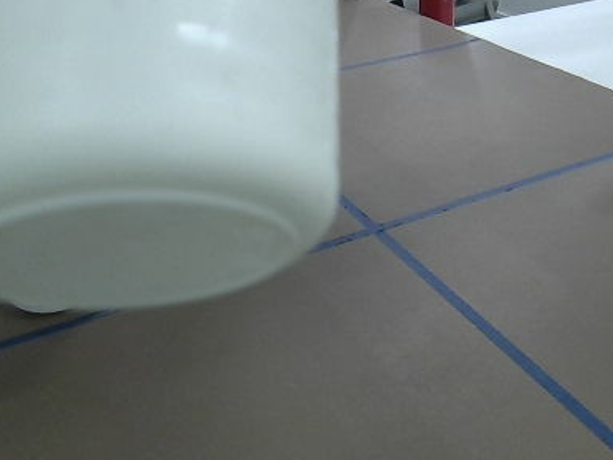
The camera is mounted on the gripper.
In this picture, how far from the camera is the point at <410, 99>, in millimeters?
888
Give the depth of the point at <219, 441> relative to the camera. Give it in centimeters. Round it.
43
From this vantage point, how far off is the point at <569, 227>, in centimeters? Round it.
60
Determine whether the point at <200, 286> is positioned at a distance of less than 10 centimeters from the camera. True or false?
false
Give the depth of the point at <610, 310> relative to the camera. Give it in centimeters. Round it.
50
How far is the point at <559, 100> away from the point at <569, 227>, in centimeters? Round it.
30
